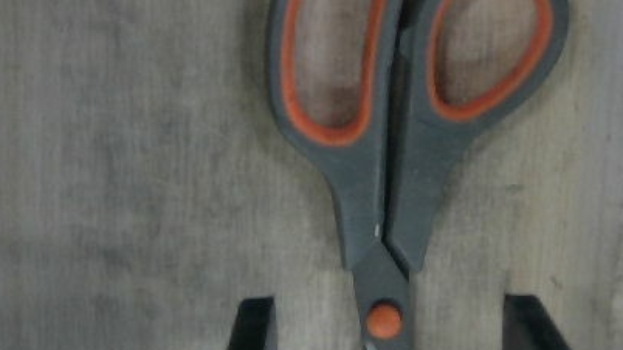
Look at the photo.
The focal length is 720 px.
the handle @ [347, 149] vertical offset from gripper line, gripper frame ... up 34 millimetres
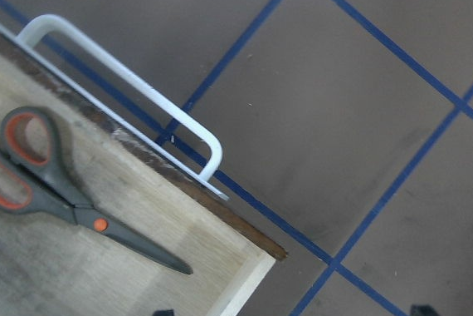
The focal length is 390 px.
the handle @ [45, 24] vertical offset from gripper line, gripper frame ... up 152 millimetres
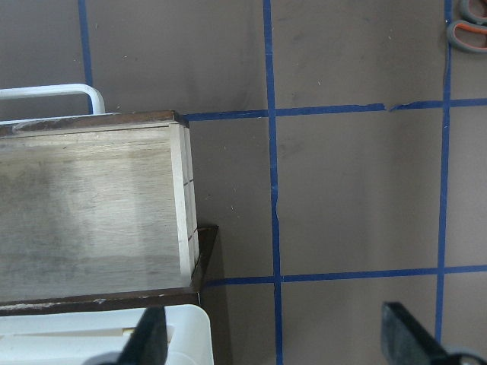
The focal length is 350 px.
the handle @ [70, 89] vertical offset from gripper line, gripper frame ... up 127 millimetres
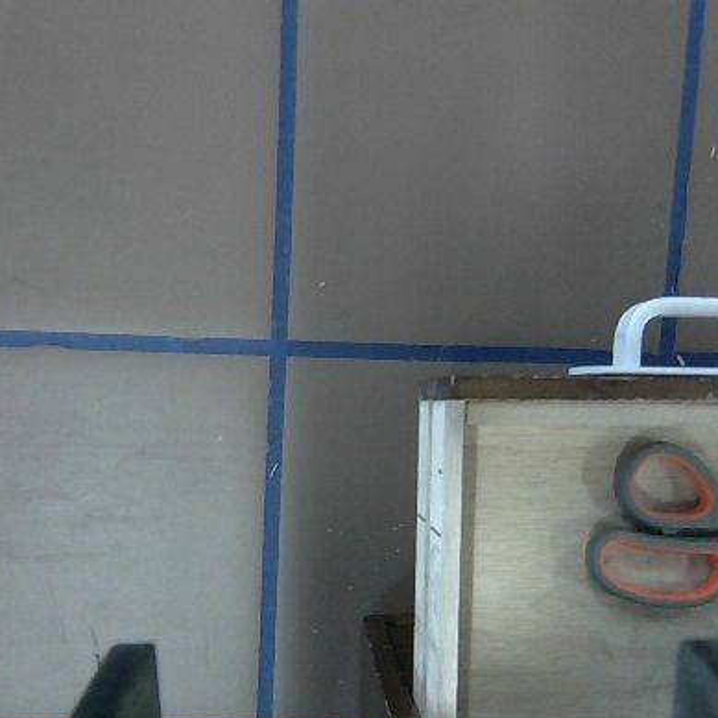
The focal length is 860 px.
the handle @ [674, 305] vertical offset from gripper line, gripper frame ... up 51 millimetres
